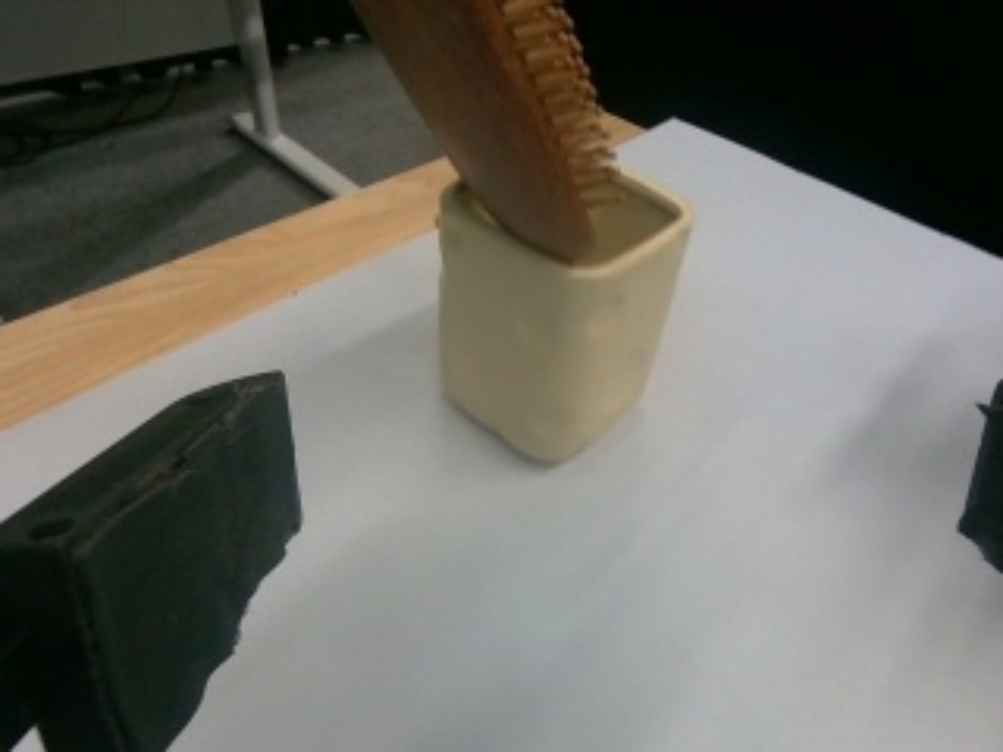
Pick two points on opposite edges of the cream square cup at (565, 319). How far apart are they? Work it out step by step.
True span ≈ 9.5 cm
Edges: (440, 319), (662, 319)
Span in pixels = 662 - 440 = 222 px
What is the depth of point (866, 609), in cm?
28.1
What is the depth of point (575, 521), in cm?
29.4
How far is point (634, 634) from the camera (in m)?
0.26
